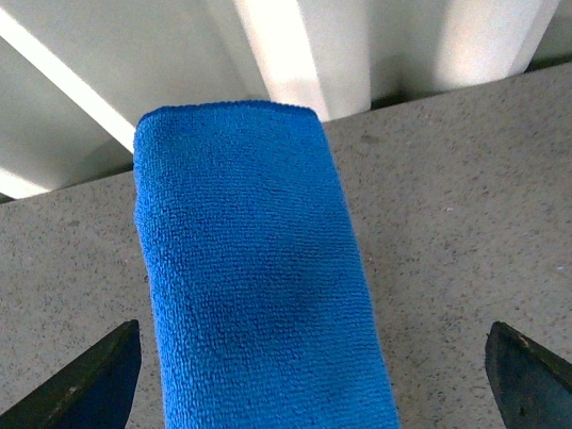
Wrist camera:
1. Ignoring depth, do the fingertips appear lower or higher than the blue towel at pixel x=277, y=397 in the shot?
higher
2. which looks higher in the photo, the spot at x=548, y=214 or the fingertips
the spot at x=548, y=214
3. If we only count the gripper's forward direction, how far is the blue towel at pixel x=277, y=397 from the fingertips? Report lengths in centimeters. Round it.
~3 centimeters
